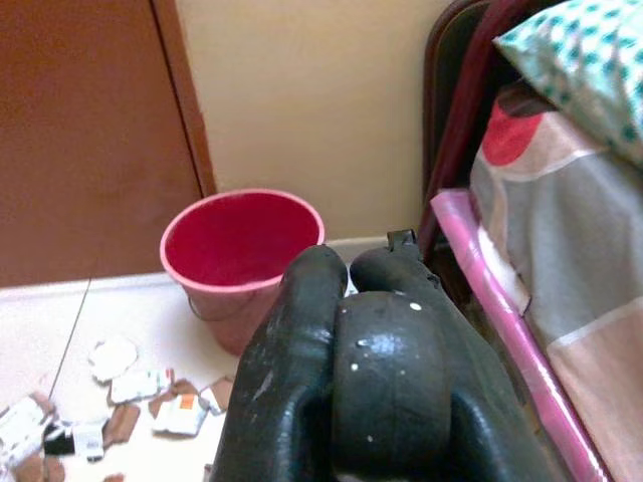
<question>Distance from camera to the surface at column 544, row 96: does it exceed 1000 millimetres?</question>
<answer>No</answer>
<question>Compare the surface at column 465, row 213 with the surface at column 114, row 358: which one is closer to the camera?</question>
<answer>The surface at column 465, row 213</answer>
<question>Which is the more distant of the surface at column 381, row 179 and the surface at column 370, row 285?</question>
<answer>The surface at column 381, row 179</answer>
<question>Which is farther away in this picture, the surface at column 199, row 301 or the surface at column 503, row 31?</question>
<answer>The surface at column 199, row 301</answer>
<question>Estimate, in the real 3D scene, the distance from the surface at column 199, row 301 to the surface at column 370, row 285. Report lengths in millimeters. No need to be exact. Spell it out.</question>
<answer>Six hundred eighty-nine millimetres</answer>
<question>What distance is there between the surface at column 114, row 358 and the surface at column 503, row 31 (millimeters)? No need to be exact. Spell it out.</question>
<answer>Nine hundred nineteen millimetres</answer>
